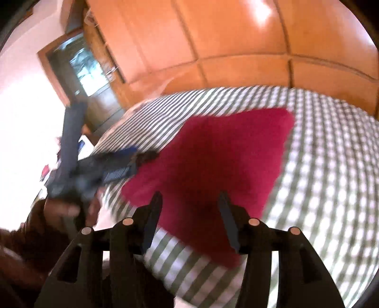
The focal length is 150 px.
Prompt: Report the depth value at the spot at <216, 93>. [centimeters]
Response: 49 cm

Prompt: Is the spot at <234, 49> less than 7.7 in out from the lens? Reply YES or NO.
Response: NO

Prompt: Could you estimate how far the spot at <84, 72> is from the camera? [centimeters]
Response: 206 cm

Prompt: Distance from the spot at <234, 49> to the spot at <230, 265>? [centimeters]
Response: 62 cm

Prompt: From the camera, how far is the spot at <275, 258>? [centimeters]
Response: 12 cm

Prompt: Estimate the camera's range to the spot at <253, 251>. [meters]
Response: 0.05 m

